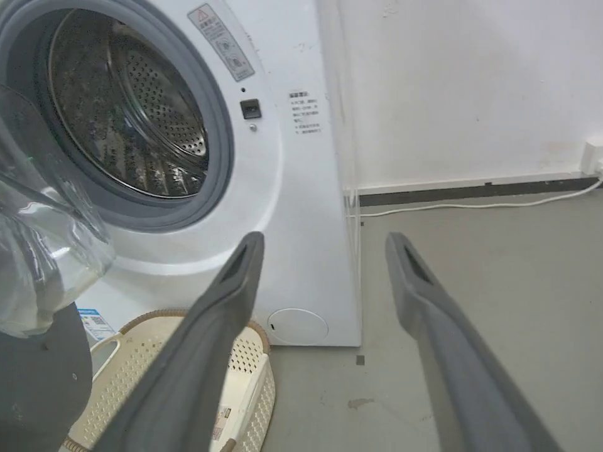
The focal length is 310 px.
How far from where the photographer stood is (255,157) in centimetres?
40.3

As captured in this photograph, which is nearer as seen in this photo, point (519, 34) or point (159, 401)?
point (159, 401)

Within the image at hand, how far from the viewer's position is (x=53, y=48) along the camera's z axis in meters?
0.419

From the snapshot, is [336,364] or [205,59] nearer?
[205,59]

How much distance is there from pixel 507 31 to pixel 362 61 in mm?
345

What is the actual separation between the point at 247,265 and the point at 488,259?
31.25 inches

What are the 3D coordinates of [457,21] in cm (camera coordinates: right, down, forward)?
(36.6, -48.2, 68.9)

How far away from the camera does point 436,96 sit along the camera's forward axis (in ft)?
2.578

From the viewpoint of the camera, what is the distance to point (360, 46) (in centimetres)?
75.5

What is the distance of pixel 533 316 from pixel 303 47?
64.8 centimetres

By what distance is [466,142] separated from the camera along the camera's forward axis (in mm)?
836

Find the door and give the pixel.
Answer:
(10, 251)

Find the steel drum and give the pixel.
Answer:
(124,113)

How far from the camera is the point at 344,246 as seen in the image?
1.445ft

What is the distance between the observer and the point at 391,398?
0.523 meters

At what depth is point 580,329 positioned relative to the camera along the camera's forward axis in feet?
1.769

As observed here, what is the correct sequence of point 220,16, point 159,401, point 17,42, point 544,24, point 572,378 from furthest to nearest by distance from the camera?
point 544,24
point 572,378
point 17,42
point 220,16
point 159,401

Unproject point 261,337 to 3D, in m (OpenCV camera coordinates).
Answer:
(-0.063, 0.178, 0.494)

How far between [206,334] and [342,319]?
19.48 inches
